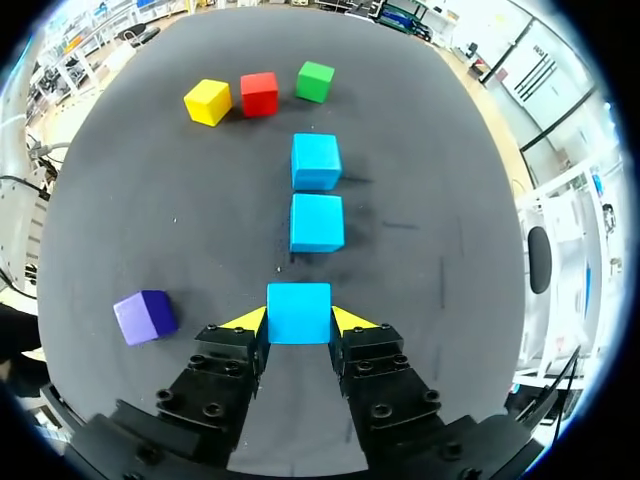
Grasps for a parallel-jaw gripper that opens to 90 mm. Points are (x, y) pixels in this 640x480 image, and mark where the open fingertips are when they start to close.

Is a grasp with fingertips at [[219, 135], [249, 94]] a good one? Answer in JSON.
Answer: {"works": false, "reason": "slips"}

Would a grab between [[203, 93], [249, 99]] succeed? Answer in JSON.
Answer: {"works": false, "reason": "blocked"}

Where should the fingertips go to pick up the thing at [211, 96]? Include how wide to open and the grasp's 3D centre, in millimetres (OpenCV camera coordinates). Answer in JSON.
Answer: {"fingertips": [[183, 136], [233, 85]], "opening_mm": 77, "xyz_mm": [-89, -116, 156]}

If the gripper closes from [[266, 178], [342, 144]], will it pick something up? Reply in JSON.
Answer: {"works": true}

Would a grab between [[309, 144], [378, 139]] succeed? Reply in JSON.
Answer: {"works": false, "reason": "finger_hits_object"}

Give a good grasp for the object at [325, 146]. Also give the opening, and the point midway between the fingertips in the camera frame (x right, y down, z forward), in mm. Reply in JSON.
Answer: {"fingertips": [[276, 169], [345, 168]], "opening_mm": 53, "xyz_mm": [4, -48, 153]}

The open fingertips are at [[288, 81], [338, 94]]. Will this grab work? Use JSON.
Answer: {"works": true}

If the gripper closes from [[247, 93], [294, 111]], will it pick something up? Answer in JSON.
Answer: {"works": false, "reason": "misses"}

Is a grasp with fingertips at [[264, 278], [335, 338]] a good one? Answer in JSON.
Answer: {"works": false, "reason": "misses"}

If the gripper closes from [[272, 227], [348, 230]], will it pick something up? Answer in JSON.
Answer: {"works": true}

